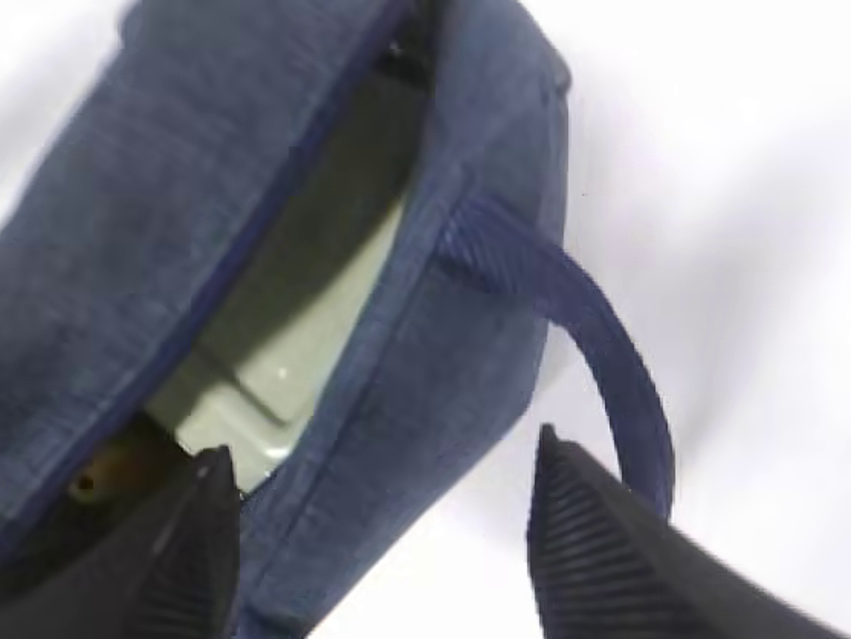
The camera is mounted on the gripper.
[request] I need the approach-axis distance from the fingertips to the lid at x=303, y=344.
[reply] 112 mm
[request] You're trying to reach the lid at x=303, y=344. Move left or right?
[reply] left
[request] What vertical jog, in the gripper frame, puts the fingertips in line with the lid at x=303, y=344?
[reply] down: 25 mm
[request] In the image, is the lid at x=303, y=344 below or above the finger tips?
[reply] above
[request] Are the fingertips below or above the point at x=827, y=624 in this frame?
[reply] above
